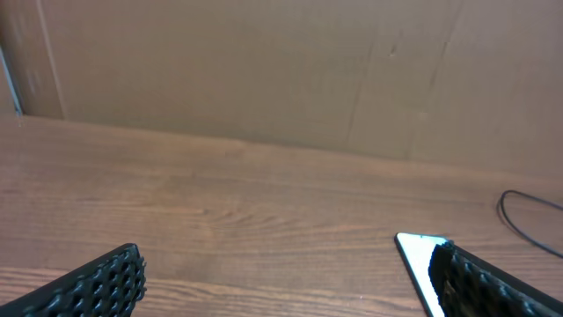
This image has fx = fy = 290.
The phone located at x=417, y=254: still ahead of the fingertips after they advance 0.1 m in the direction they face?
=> yes
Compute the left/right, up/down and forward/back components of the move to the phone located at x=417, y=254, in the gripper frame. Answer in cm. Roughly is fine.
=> right: 18 cm; down: 20 cm; forward: 21 cm
